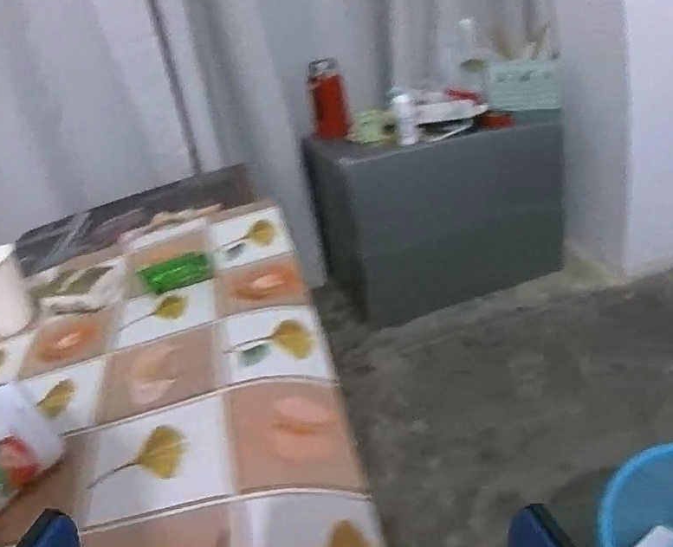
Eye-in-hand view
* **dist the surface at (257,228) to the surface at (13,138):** 862 millimeters
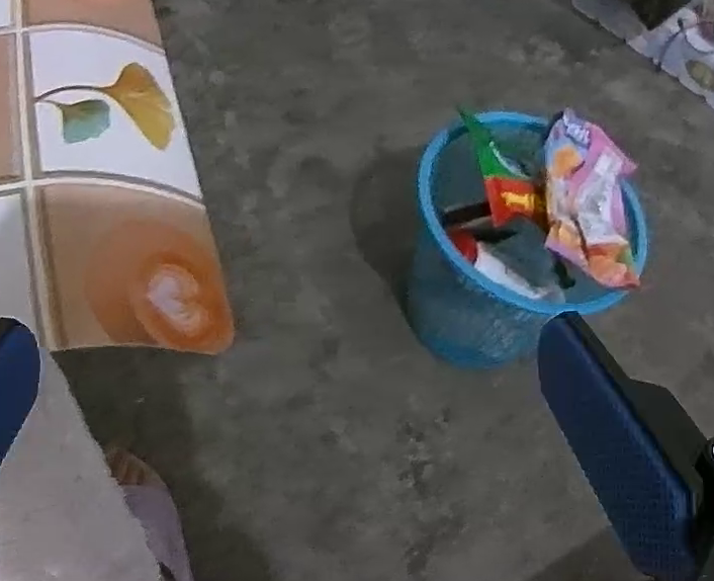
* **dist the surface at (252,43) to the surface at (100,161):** 832 millimeters
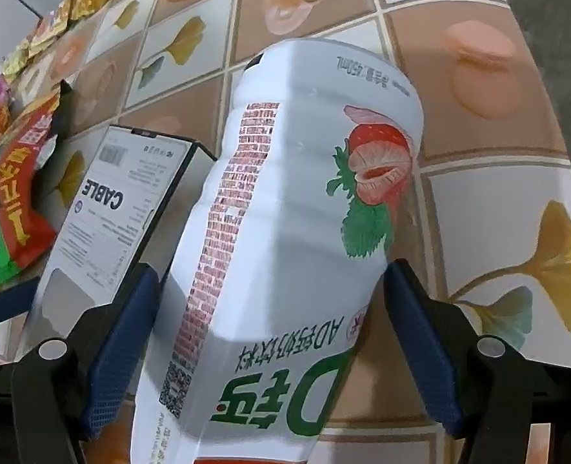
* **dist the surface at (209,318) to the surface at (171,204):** 94 millimeters
